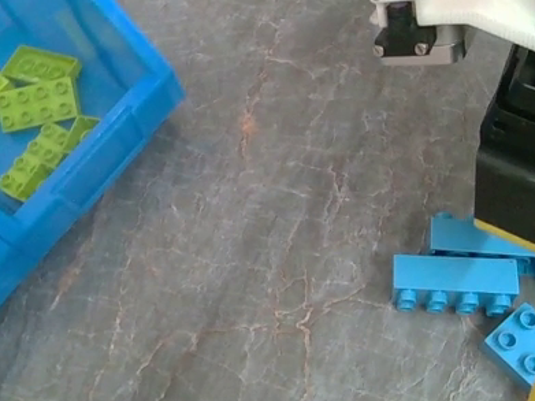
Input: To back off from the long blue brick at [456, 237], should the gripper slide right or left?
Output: left
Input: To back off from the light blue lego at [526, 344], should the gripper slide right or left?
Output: left
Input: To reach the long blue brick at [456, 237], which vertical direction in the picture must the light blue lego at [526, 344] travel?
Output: up
